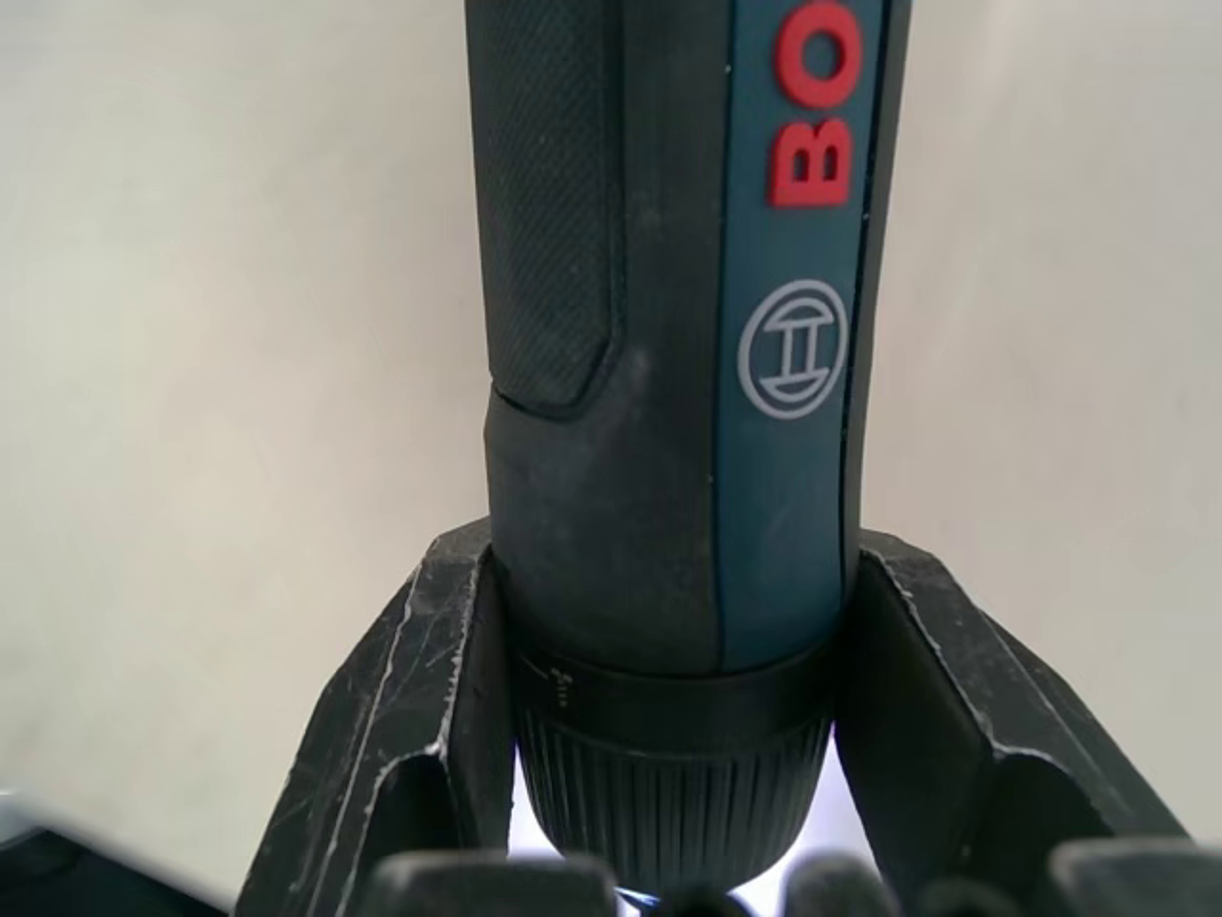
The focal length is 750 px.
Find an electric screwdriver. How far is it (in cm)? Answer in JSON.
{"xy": [684, 153], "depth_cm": 5.6}
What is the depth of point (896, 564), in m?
0.076
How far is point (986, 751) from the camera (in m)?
0.059
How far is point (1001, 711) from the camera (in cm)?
6.0
